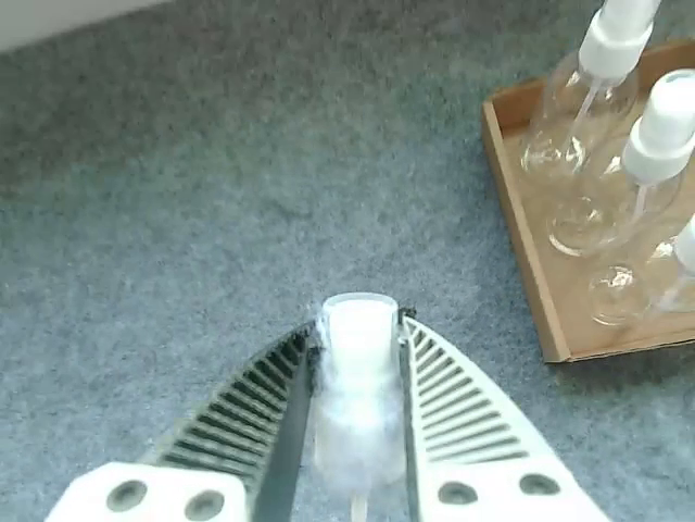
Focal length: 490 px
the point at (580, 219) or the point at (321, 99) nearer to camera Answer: the point at (580, 219)
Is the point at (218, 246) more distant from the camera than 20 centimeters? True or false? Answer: true
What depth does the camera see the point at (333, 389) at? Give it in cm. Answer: 12.6 centimeters
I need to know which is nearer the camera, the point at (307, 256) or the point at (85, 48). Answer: the point at (307, 256)
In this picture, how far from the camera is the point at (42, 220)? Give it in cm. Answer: 37.6 centimeters
